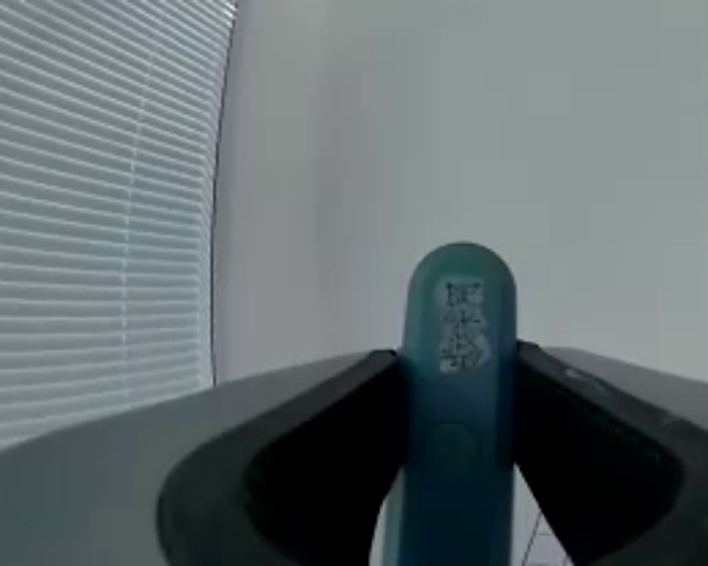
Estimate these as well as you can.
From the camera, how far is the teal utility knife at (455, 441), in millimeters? 101mm
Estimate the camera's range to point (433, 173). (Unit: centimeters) 84cm
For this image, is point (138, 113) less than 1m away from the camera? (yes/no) Yes
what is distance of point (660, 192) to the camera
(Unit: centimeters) 61cm
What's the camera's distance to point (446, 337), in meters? 0.11m
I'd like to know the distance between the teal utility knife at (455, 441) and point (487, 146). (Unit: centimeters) 78cm
